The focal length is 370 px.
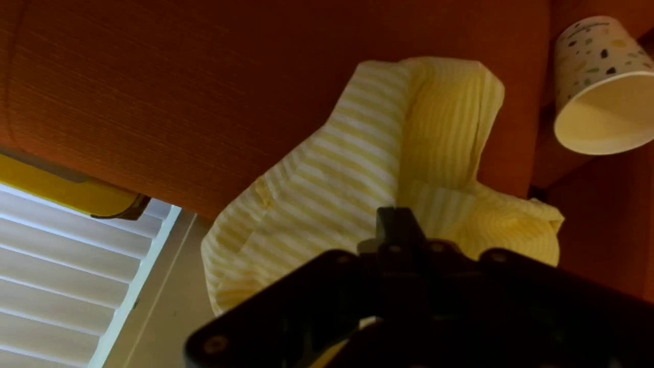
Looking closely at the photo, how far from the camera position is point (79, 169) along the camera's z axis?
0.270 meters

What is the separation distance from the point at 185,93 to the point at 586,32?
0.356 m

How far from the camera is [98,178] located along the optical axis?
27.6cm

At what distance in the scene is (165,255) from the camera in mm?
315

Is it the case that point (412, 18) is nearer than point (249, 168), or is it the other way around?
point (249, 168)

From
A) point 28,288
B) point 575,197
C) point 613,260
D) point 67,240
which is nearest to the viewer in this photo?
point 28,288

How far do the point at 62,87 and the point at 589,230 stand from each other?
55.6cm

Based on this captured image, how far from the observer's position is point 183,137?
0.253m

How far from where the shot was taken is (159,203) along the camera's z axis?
1.129 ft

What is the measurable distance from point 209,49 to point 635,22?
408mm

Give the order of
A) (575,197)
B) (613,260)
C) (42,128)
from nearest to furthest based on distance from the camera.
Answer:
(42,128) < (613,260) < (575,197)

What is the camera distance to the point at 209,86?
247 mm

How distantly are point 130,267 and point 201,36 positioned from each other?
0.194 metres

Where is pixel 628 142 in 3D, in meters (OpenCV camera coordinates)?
(0.270, -0.040, 0.337)

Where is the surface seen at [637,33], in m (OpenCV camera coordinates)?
(0.315, -0.156, 0.382)

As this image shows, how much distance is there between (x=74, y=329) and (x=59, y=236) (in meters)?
0.077

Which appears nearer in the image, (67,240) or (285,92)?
(285,92)

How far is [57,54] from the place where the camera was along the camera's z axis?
0.751 feet

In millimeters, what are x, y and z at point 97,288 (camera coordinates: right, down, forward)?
(-179, 79, 290)

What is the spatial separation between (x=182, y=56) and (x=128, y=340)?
0.659ft

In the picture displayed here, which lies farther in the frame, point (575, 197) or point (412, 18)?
point (575, 197)

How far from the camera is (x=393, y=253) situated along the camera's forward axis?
0.408ft

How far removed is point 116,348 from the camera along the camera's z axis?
0.866ft
